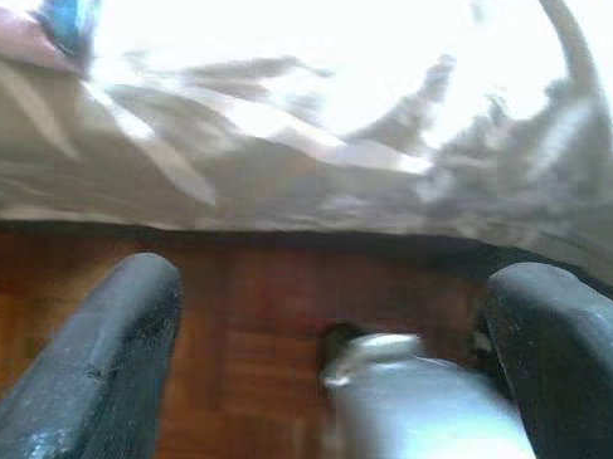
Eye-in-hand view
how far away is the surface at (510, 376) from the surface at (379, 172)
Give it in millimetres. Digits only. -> 192
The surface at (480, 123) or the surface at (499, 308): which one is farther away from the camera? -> surface at (480, 123)
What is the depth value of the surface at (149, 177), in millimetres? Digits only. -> 287
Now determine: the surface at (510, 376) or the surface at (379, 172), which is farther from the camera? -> surface at (379, 172)
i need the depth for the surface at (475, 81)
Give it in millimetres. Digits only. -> 246
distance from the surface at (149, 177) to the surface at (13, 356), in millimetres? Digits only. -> 513
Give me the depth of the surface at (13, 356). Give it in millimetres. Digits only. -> 654
